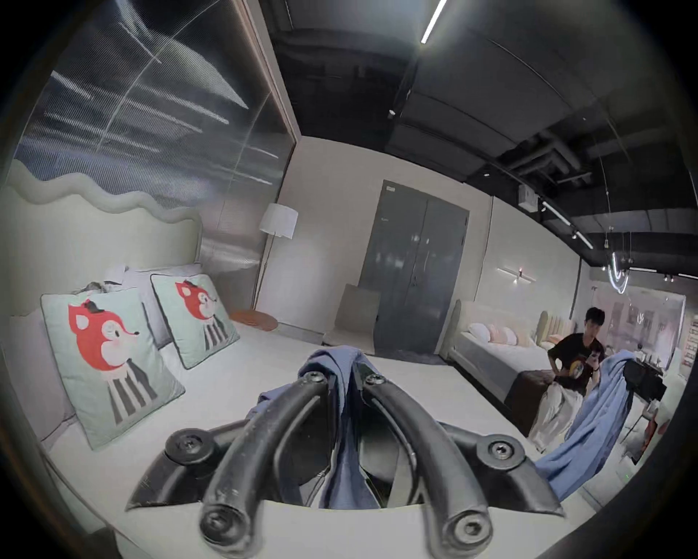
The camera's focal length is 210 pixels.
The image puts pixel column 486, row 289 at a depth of 9.5 feet.
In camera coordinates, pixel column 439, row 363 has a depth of 8.8 feet.
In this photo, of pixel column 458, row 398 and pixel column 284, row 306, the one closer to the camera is pixel column 458, row 398.
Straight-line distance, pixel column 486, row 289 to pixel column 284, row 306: 10.3 feet.
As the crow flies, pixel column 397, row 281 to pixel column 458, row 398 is 6.7 feet.
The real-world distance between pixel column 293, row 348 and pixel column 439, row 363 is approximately 7.9 feet.
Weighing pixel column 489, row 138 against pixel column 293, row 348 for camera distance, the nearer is pixel column 293, row 348.
